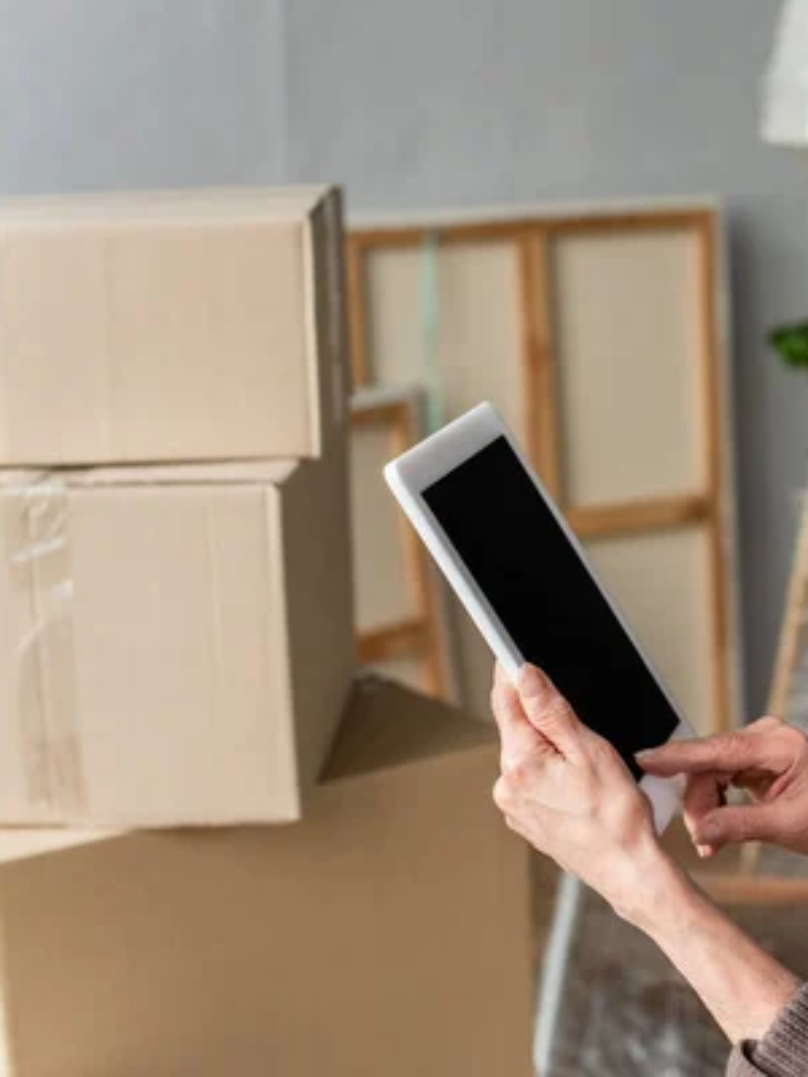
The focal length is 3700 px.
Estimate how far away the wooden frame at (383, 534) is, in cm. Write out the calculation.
Edges: (381, 387), (416, 690)
Physical size ≈ 35.8 cm
Apparent size = √((416 − 381)² + (690 − 387)²) = 305 px
Depth = focal length × physical size / apparent size = 3700 × 35.8 / 305 = 434.3 cm
